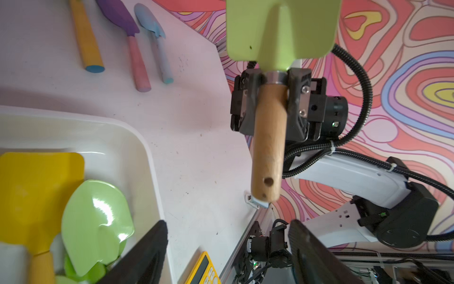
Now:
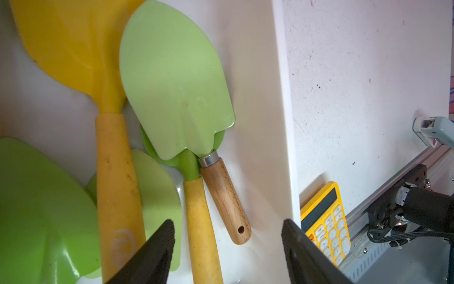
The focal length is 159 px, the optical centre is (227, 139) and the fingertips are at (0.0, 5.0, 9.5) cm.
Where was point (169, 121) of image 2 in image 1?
[87, 245]
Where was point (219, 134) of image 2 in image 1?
[123, 243]
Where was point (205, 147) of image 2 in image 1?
[111, 256]
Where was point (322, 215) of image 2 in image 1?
[201, 279]
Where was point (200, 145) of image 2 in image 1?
[108, 257]
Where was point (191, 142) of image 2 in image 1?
[102, 255]
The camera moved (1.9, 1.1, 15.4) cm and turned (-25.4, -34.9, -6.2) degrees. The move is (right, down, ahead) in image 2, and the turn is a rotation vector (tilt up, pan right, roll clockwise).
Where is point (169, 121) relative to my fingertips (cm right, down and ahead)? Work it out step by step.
Match in image 1: (87, 245)
Lens distortion: small
Corrected for the turn = (87, 245) rotated by (25.4, 34.9, 6.2) degrees = (214, 142)
Parallax in x = 214 - 169 = 45 px
Pixels from centre = 214 - 227 = -13 px
Depth = (focal length * move right - pixels from centre * move ahead) / parallax = (159 * 1.9 - (-13) * 15.4) / 45 = (302.1 - (-200.2)) / 45 = 502.3 / 45 = 11.2 cm
Right of the camera = (x - centre x) * depth / focal length = (169 - 227) * 11.2 / 159 = -4.1 cm
Down from the camera = (y - centre y) * depth / focal length = (121 - 139) * 11.2 / 159 = -1.3 cm
Offset = (right, down, depth) - fingertips = (-4.1, -1.3, 11.2) - (0.0, 5.0, 9.5) = (-4.1, -6.3, 1.7) cm
Would the fingertips close on that exact spot? no
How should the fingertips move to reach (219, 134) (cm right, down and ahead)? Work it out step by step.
Match in image 1: (123, 243)
Lens distortion: small, but non-square pixels can throw off triangulation
Depth ~ 14.1 cm
Right of the camera = (x - centre x) * depth / focal length = (219 - 227) * 14.1 / 159 = -0.7 cm
Down from the camera = (y - centre y) * depth / focal length = (134 - 139) * 14.1 / 159 = -0.4 cm
Offset = (right, down, depth) - fingertips = (-0.7, -0.4, 14.1) - (0.0, 5.0, 9.5) = (-0.7, -5.4, 4.6) cm
Would the fingertips close on that exact spot? no
